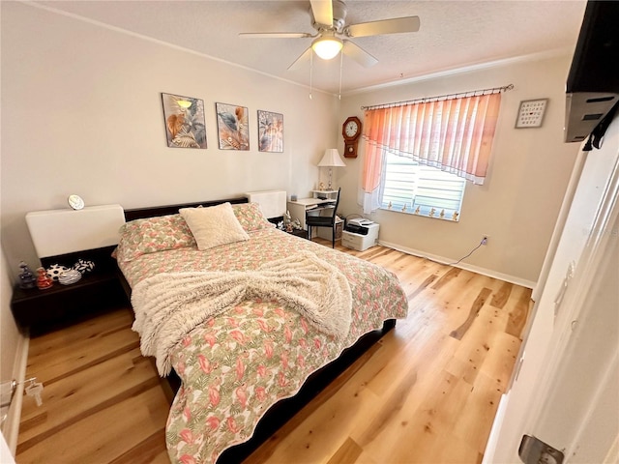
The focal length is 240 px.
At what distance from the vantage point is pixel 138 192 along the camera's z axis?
2504 mm

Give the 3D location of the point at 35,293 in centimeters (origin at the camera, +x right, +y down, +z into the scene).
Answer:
(-209, 47, 186)

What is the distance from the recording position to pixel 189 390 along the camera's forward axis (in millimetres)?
998

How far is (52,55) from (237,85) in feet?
5.20

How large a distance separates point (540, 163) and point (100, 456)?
412 centimetres

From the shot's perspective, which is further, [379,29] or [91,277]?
[91,277]

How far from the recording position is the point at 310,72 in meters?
3.04

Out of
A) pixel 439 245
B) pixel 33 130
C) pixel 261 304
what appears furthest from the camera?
pixel 439 245

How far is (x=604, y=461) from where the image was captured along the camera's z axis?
0.93 feet

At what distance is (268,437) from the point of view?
1271 mm

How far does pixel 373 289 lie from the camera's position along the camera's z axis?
1.76 meters

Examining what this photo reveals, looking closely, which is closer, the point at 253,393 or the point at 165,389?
the point at 253,393

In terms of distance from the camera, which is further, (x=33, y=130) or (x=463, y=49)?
(x=463, y=49)

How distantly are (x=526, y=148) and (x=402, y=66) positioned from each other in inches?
63.8

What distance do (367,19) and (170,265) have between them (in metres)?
2.46

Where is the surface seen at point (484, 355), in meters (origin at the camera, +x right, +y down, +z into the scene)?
(1.31, 0.92, 1.83)

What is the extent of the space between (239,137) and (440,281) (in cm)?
305

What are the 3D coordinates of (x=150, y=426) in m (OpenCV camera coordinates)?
(-0.86, 1.05, 1.32)

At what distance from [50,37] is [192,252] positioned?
1969mm

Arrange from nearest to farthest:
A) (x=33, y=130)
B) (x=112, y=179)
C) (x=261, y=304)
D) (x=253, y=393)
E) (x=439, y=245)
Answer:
1. (x=253, y=393)
2. (x=261, y=304)
3. (x=33, y=130)
4. (x=112, y=179)
5. (x=439, y=245)

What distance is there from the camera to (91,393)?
149 cm

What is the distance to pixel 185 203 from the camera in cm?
282

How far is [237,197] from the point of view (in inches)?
128
